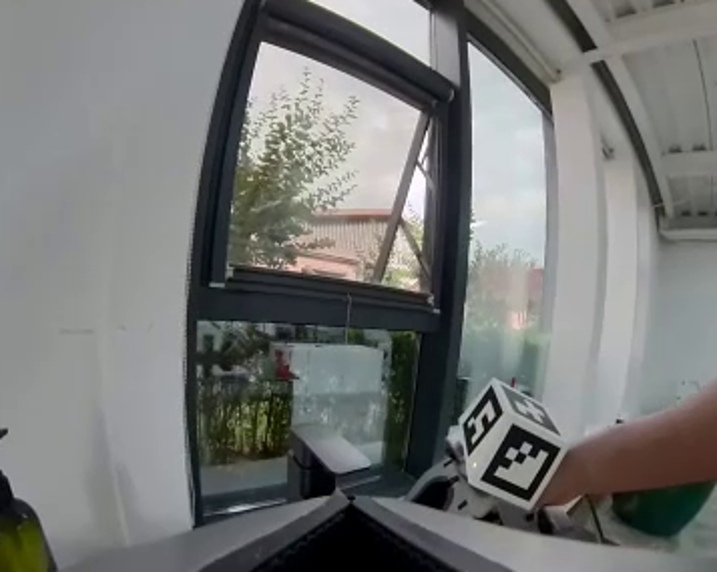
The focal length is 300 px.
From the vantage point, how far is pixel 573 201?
1360 mm

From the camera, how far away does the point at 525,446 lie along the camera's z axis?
0.624ft

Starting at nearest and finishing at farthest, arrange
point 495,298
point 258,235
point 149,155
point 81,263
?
1. point 81,263
2. point 149,155
3. point 258,235
4. point 495,298

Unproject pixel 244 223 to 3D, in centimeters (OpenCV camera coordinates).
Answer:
(-27.2, -15.6, 71.5)

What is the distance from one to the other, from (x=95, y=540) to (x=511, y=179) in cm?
192.6

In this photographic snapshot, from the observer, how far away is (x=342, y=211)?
87.9 cm

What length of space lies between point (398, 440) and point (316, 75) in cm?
124.3

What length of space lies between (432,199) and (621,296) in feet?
6.160

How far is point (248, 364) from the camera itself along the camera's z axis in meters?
0.762

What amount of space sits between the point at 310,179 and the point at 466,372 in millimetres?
1015

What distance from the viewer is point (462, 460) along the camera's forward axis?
242 millimetres

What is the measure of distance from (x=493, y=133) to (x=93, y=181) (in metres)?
1.612

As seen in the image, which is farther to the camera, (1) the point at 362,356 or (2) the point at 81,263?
(1) the point at 362,356

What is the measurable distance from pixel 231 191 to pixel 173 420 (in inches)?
19.22

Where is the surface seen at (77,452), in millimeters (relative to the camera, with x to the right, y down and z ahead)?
(-343, 182, 245)

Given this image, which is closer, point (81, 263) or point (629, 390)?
point (81, 263)

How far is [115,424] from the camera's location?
277 millimetres

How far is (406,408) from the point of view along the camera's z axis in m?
1.012

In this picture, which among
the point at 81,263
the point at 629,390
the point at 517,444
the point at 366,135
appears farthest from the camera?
the point at 629,390

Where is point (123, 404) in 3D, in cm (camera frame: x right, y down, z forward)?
(-28.4, 13.0, 28.7)

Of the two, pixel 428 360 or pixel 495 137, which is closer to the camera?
pixel 428 360

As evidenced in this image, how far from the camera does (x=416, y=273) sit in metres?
1.019

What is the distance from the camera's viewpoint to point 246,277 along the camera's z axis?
641 mm
